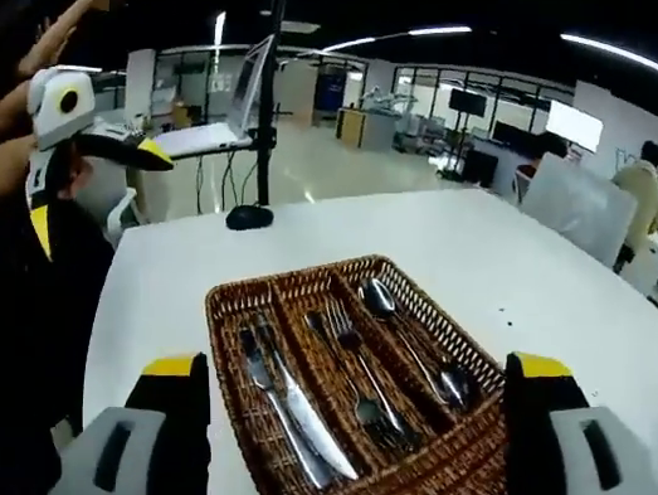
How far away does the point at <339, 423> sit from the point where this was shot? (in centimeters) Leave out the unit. 18.9
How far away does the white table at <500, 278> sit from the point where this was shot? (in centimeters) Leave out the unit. 43.8
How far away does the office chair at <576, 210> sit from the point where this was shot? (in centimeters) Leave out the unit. 62.2
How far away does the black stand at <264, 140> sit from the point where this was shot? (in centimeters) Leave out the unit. 70.9
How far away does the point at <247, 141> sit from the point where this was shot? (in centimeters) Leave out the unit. 55.0
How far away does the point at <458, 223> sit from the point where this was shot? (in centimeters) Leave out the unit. 63.9
